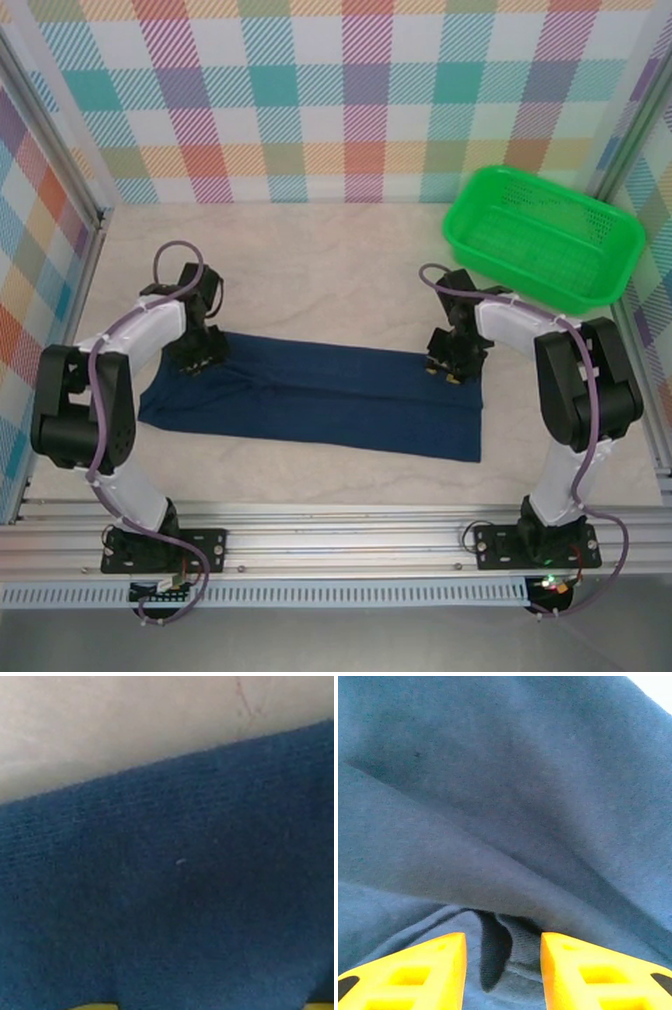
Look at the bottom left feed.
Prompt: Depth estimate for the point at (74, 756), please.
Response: ~81 mm

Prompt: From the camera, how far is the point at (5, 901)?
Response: ~89 mm

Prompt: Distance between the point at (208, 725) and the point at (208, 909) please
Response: ~24 mm

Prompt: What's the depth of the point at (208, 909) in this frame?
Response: ~84 mm

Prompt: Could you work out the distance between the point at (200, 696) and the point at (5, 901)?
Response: ~39 mm

